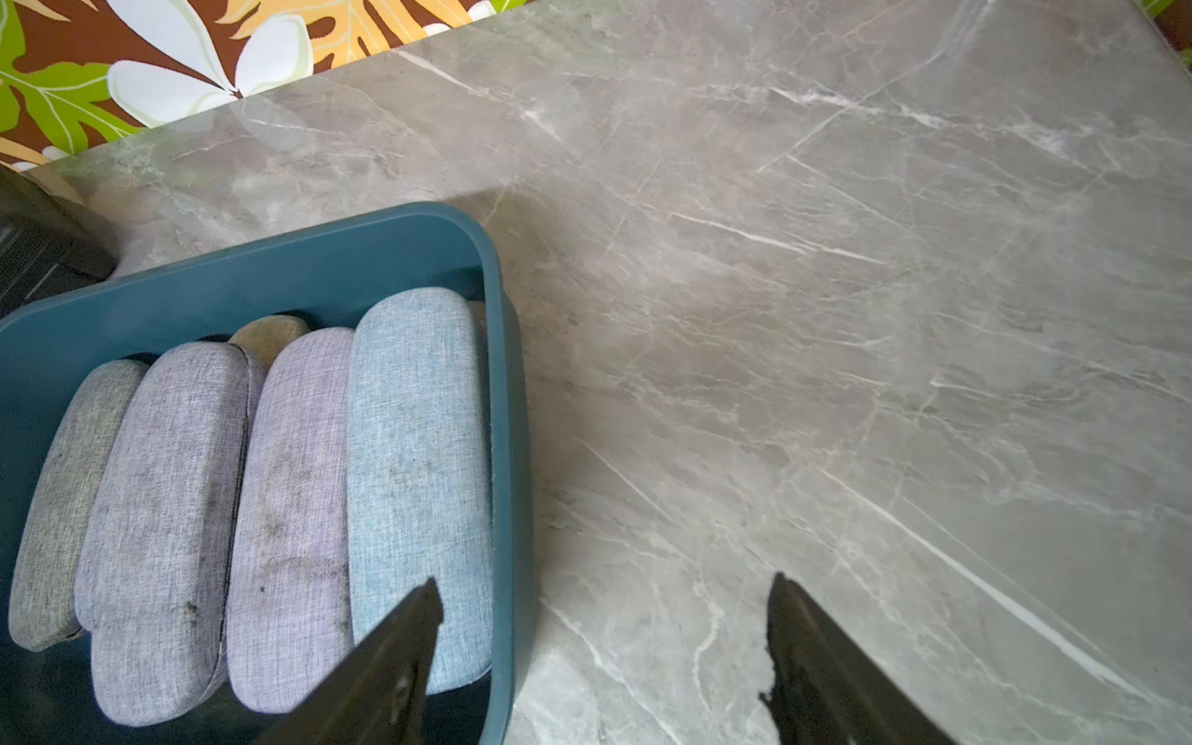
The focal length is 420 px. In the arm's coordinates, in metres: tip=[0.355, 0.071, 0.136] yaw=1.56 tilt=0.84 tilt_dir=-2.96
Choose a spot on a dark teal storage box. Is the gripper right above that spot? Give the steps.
Dark teal storage box: at (320, 272)
Going straight down, the gripper lands at: (648, 570)
Error right in the image ≈ -0.183 m
Error up in the image ≈ 0.149 m
Image right, in the arm's axes = (cos(yaw), sin(yaw)) = (cos(1.56), sin(1.56)) = (0.011, 1.000)
Image up, in the arm's axes = (-sin(yaw), cos(yaw)) = (-1.000, 0.011)
Move = error right × image right + error up × image up = -0.183 × (0.011, 1.000) + 0.149 × (-1.000, 0.011) = (-0.151, -0.181) m
New position = tip + move = (0.355, 0.071) + (-0.151, -0.181) = (0.204, -0.110) m
Length of the move = √((-0.151)² + (-0.181)²) = 0.236 m
Lined up (within 0.02 m)? 0.236 ≥ 0.02, so no
